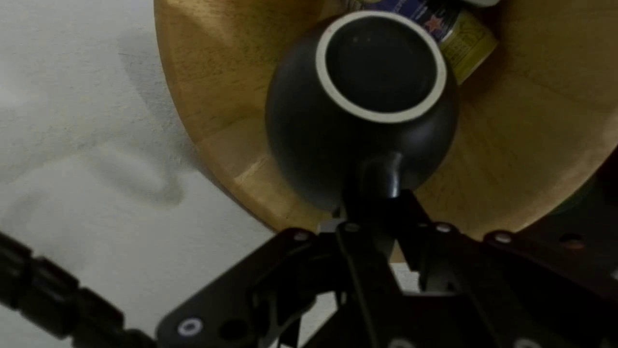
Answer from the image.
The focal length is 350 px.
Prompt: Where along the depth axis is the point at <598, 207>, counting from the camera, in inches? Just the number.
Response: 13

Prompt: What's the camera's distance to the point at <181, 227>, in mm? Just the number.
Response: 292

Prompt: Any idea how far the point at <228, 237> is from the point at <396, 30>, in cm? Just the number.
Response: 22

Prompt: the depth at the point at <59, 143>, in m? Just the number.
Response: 0.29

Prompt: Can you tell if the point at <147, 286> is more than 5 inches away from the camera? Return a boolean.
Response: True

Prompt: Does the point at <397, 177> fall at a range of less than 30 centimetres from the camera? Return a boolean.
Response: True

